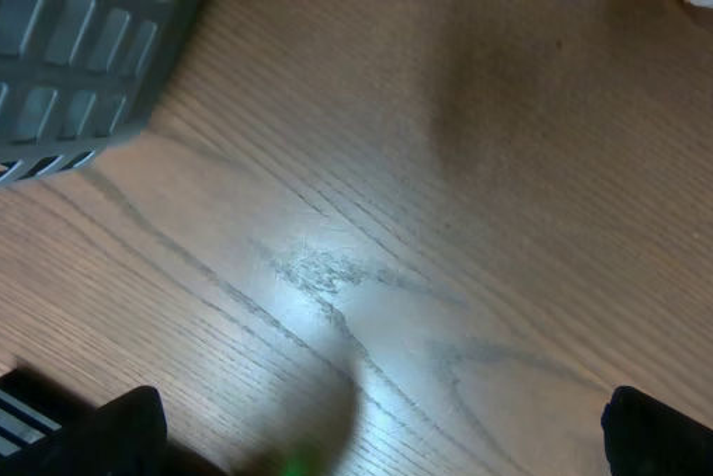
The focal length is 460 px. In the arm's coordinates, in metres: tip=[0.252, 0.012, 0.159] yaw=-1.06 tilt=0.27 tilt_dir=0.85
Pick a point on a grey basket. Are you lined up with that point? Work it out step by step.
Grey basket: at (49, 69)
Going straight down, the gripper lands at: (405, 255)
Gap right in the image ≈ -0.123 m
Gap up in the image ≈ 0.083 m
Image right, in the arm's axes = (cos(yaw), sin(yaw)) = (cos(-1.06), sin(-1.06)) = (0.489, -0.872)
Image up, in the arm's axes = (-sin(yaw), cos(yaw)) = (0.872, 0.489)
Move = gap right · image right + gap up · image up = -0.123 · (0.489, -0.872) + 0.083 · (0.872, 0.489) = (0.012, 0.148) m
Target = tip + move = (0.252, 0.012) + (0.012, 0.148) = (0.264, 0.160) m
Length of the move = √(0.012² + 0.148²) = 0.148 m
Lined up (within 0.02 m)? 0.148 ≥ 0.02, so no
